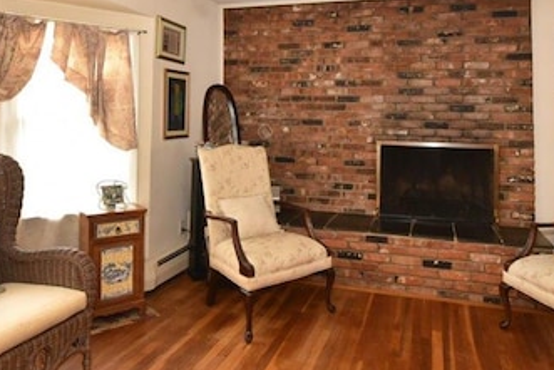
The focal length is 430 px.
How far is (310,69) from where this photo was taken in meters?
4.08

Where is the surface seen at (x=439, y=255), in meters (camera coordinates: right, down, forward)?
(1.29, 0.53, 3.40)

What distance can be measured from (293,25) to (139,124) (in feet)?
5.94

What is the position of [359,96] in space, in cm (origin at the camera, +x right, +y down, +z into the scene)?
(80, -88, 398)

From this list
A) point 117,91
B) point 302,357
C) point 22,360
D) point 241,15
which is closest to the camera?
point 22,360

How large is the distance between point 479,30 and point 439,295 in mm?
2293

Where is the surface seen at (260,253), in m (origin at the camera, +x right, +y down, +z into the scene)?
(-0.10, 0.43, 2.97)

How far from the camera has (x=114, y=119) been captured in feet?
10.5

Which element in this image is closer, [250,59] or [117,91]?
[117,91]

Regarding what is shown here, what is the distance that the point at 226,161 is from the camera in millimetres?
3410

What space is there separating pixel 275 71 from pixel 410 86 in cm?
134

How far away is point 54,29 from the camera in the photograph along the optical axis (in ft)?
9.47

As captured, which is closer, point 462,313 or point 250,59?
point 462,313

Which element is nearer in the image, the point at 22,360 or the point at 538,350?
the point at 22,360

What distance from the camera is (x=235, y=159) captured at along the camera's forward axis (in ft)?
11.3

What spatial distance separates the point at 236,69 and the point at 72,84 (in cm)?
172

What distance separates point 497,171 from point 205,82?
2.84m

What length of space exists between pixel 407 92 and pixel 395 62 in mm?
306

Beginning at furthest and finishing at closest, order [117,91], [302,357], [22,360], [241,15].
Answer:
[241,15] > [117,91] > [302,357] > [22,360]

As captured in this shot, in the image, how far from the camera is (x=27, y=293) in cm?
235

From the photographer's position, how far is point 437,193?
3.86 metres

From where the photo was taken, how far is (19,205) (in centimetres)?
263

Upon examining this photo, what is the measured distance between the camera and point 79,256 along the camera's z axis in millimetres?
2462
